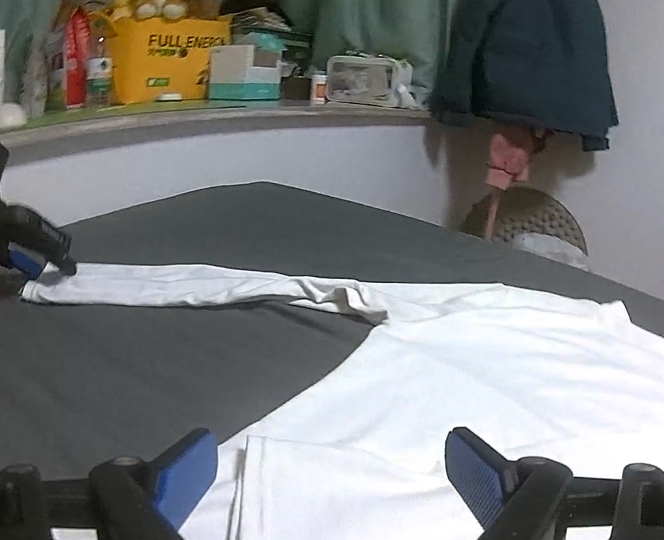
Give the depth of the white shirt at column 490, row 378 relative to the camera. [centimeters] Digits only.

31.8

distance from point column 471, row 294 to the dark grey bed at column 112, row 365, in centimeters? Digits only.

31.6

If I'm looking through this camera, how far away is point column 34, row 41, in centimeters? Digits only.

99.9

Checking: how far is the dark grey bed at column 112, row 365 from my camera right now, in centimeters? Digits only.

32.8

Can you tell how much farther the camera is from point column 298, row 163 than from point column 471, row 294, in centimeters? Digits only.

63.9

Order point column 187, row 9 and point column 499, row 220 by distance to the camera: which is closest?

point column 187, row 9

